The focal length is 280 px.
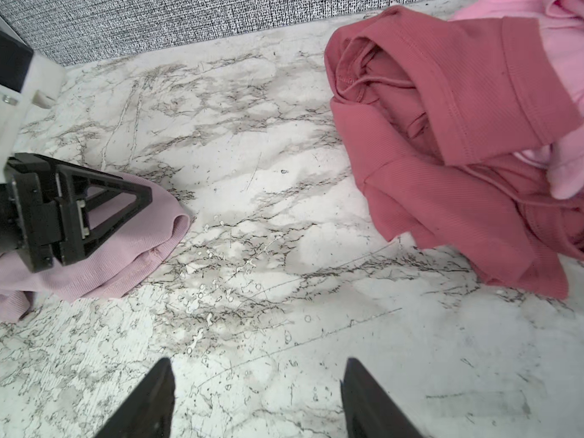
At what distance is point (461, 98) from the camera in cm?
21.2

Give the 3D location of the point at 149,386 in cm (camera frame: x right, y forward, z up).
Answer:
(-4.0, 7.6, -4.4)

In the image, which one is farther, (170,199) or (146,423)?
(170,199)

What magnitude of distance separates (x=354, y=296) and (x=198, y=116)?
319 mm

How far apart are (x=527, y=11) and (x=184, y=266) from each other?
36.6 centimetres

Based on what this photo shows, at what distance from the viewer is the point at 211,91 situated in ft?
1.40

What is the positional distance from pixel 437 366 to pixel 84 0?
0.77m

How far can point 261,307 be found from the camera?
25.9 cm

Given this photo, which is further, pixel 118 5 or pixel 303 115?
pixel 118 5

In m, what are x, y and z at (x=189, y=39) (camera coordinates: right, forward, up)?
(-0.209, 0.547, 0.340)

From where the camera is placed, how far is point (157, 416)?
0.08 m

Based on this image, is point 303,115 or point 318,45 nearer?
point 303,115

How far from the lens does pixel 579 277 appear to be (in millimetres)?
230

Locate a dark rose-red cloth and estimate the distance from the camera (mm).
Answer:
(459, 145), 212 mm

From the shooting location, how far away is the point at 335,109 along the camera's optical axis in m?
0.30

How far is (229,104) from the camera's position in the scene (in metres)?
0.40

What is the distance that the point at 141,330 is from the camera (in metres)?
0.27

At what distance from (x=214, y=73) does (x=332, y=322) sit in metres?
0.40
